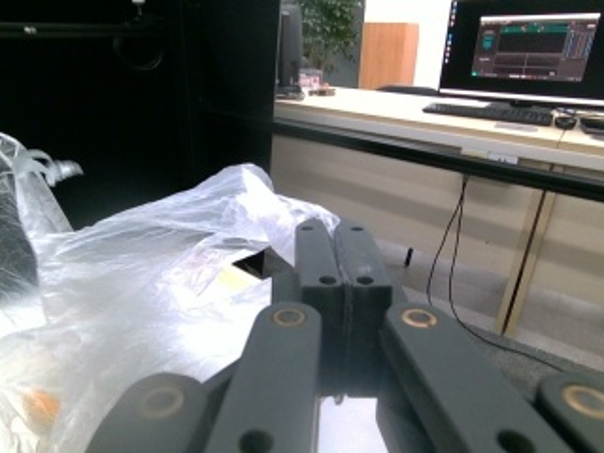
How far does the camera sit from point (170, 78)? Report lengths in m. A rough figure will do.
approximately 1.6m

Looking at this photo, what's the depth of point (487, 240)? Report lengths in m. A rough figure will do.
approximately 1.5m

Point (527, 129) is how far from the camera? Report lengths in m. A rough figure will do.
approximately 1.3m

